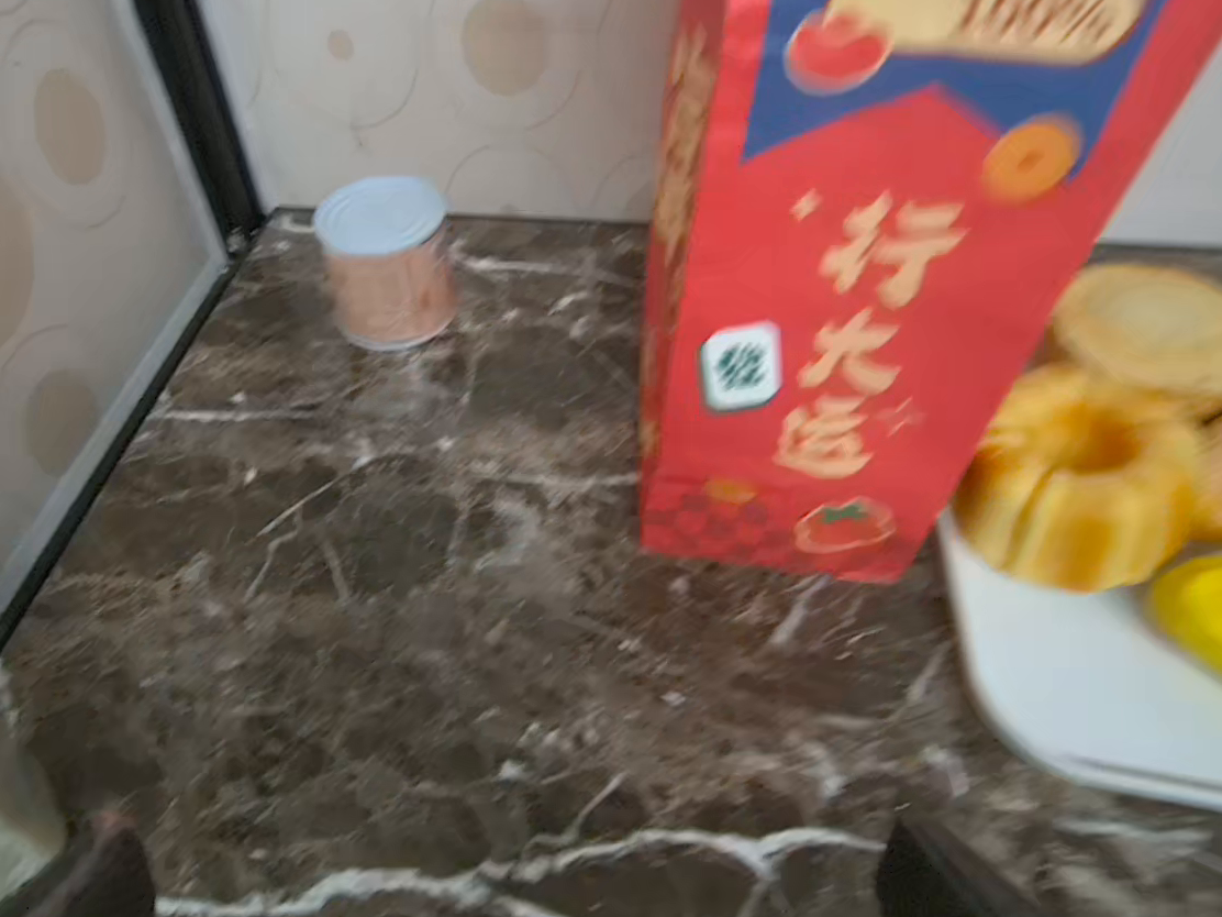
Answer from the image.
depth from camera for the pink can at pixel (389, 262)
It's roughly 39.7 cm from the lens.

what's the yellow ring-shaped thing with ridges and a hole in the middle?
looks like a bundt cake

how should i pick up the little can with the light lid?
grip it gently around its sides and keep it upright as you lift.

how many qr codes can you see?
just one

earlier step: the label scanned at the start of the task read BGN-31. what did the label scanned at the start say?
the label read BGN-31.

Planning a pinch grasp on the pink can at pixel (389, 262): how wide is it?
7.0 cm wide.

